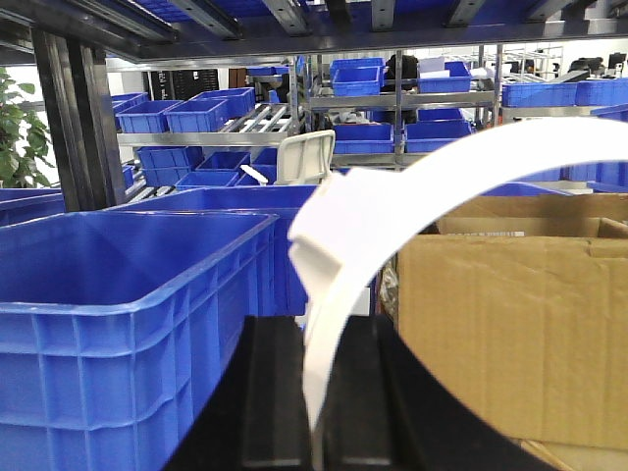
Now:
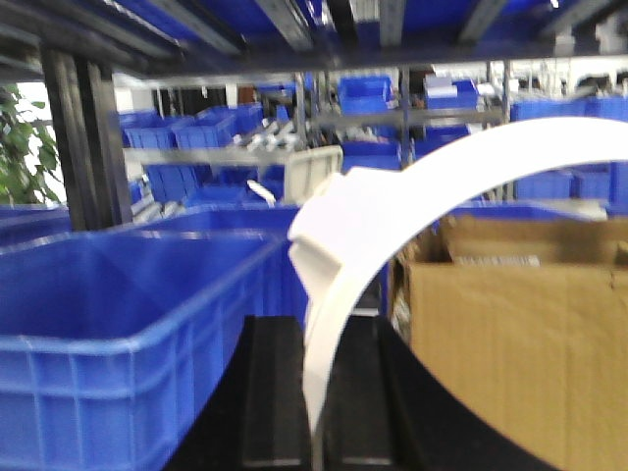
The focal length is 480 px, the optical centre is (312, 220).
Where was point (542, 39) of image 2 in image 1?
[532, 22]
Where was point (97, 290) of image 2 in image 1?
[93, 268]
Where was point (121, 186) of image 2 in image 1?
[114, 169]
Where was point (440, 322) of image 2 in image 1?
[426, 288]
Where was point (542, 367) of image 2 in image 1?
[522, 329]
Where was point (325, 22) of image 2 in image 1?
[317, 4]
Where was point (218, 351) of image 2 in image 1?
[214, 320]
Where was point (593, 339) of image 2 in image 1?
[570, 301]
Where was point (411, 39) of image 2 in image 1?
[403, 22]
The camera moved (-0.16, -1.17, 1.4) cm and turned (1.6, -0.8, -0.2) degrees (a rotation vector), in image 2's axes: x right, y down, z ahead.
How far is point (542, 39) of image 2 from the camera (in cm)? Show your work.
In image 1: (532, 22)
Lens distortion: small
Corrected for the turn = (532, 22) rotated by (-1.6, 0.8, 0.2) degrees = (538, 37)
Parallax in x = 538 - 542 = -4 px, too small to triangulate
Estimated depth ≈ 89.0 cm
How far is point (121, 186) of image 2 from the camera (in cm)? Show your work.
In image 1: (114, 169)
Lens distortion: small
Corrected for the turn = (114, 169) rotated by (-1.6, 0.8, 0.2) degrees = (122, 182)
Parallax in y = 182 - 186 = -4 px, too small to triangulate
Estimated depth ≈ 98.2 cm
